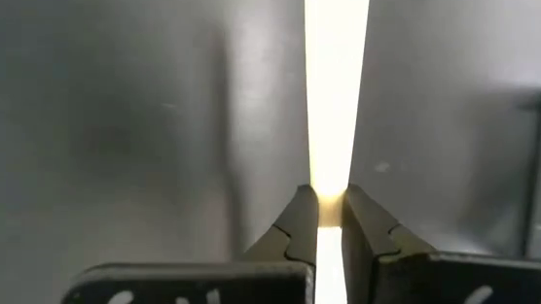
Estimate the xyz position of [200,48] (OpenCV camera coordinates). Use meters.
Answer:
(-0.037, -0.056, 0.171)

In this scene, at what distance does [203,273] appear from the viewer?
36 mm

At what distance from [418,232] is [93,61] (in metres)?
0.24

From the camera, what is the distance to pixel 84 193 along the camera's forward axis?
0.16 metres

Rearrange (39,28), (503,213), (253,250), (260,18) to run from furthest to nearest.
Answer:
1. (503,213)
2. (260,18)
3. (39,28)
4. (253,250)

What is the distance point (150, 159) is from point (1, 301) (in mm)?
91

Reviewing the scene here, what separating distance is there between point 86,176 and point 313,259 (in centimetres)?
14.0

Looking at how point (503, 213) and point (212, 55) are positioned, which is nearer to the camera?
point (212, 55)

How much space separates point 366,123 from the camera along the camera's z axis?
210 mm

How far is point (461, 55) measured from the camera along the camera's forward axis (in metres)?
0.23

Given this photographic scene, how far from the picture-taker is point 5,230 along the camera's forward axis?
0.15 m

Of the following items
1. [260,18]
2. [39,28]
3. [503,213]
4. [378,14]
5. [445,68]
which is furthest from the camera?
[503,213]

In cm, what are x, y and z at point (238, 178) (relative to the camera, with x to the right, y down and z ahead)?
(-1.8, 1.5, 18.6)

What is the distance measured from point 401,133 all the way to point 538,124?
0.499ft

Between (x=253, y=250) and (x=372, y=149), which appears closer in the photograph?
(x=253, y=250)

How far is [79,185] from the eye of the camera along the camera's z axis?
0.16 m

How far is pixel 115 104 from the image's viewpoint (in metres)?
0.16

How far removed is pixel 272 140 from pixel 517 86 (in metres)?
0.23

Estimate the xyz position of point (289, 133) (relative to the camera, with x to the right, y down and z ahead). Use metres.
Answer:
(0.012, -0.011, 0.193)

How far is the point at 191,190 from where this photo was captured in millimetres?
178

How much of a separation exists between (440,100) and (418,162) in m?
0.05

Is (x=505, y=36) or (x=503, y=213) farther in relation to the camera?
(x=503, y=213)

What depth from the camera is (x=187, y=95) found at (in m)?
0.17
